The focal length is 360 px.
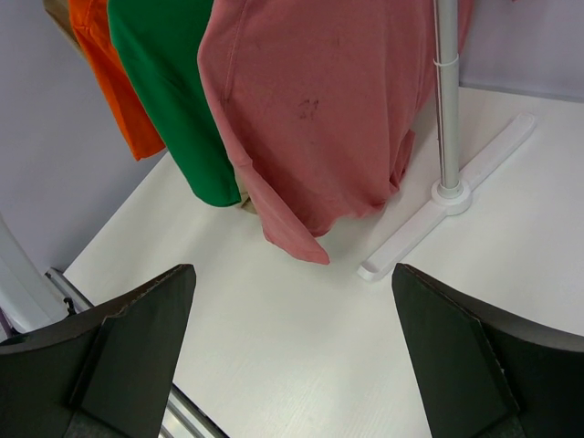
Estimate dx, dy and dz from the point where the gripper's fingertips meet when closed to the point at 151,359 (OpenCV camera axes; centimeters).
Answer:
(-4.1, 2.1, -4.4)

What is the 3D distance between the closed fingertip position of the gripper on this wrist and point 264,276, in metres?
0.453

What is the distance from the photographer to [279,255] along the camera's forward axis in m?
0.606

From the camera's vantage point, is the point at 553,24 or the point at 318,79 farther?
the point at 553,24

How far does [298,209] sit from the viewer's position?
0.408 m

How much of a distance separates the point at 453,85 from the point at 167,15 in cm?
29.6

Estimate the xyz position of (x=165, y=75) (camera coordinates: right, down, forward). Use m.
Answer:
(-0.136, -0.154, 0.371)

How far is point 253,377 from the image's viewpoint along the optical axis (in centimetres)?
51.3

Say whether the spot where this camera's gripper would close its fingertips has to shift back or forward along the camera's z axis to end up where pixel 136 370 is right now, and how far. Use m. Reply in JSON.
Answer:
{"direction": "back", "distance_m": 0.053}

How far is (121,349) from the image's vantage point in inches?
3.48

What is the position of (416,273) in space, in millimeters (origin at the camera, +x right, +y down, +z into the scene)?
(43, 18, 126)

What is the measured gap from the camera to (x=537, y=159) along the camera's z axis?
0.537 metres

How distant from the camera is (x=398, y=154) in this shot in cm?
57.4

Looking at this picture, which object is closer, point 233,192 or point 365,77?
point 365,77

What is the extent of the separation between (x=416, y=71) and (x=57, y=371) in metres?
0.489

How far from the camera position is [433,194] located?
1.772 feet

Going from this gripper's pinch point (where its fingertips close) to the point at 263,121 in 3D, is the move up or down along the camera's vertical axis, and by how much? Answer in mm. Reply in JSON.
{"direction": "up", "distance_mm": 110}

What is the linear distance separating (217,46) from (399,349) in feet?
1.343

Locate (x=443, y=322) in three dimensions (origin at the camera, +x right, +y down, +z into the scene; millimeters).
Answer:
(42, 28, 100)

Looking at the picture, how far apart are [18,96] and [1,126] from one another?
0.062m

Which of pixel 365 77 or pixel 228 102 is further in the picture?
pixel 365 77

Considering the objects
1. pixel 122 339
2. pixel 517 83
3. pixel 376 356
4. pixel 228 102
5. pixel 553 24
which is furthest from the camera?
pixel 517 83

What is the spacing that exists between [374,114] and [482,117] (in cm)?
30.1

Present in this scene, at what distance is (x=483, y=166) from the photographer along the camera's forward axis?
0.545 meters

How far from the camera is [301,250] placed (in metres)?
0.424

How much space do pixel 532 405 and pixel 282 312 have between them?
50.2 cm

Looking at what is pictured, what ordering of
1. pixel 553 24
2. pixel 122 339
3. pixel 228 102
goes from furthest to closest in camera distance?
1. pixel 553 24
2. pixel 228 102
3. pixel 122 339
